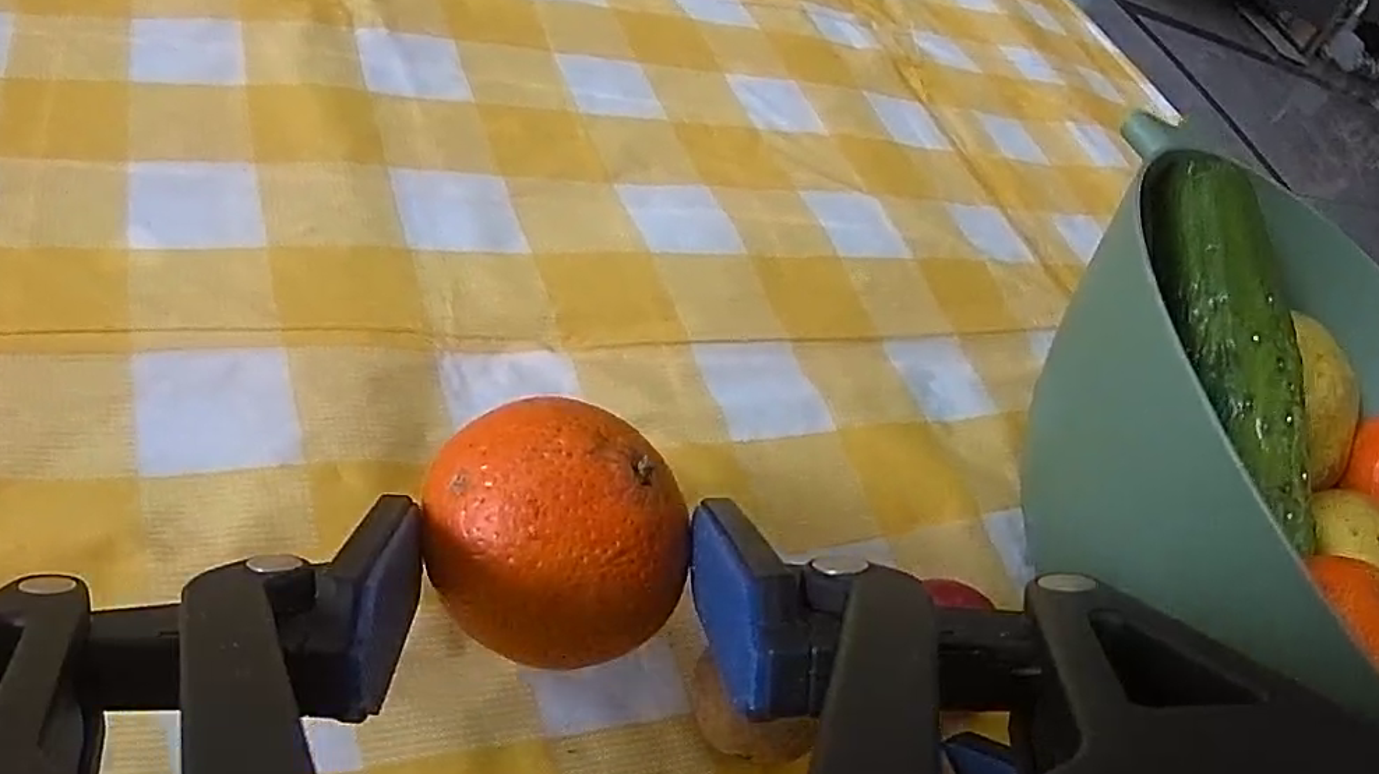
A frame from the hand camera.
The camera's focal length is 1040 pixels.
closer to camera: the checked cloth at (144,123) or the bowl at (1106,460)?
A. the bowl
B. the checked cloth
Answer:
A
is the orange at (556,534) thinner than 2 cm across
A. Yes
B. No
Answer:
B
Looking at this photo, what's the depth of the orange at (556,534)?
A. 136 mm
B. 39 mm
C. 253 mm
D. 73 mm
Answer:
A
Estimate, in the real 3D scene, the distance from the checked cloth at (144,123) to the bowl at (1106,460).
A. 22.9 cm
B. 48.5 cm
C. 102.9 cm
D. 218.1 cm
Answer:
A
